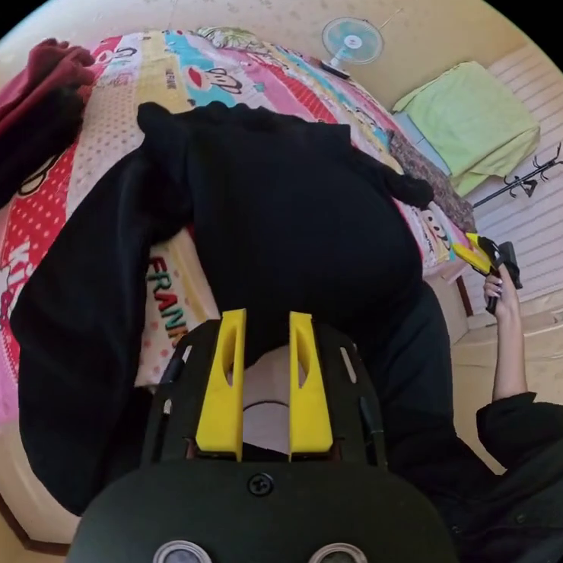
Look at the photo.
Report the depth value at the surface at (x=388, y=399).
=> The distance from the camera to the surface at (x=388, y=399) is 12.8in.
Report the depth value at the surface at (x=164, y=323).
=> The distance from the camera to the surface at (x=164, y=323) is 7.1in.
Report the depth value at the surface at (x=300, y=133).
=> The distance from the camera to the surface at (x=300, y=133) is 15.3in.
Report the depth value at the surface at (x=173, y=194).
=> The distance from the camera to the surface at (x=173, y=194) is 8.7in.
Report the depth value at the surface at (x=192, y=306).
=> The distance from the camera to the surface at (x=192, y=306) is 7.8in.
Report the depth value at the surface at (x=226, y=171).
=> The distance from the camera to the surface at (x=226, y=171) is 10.3in.
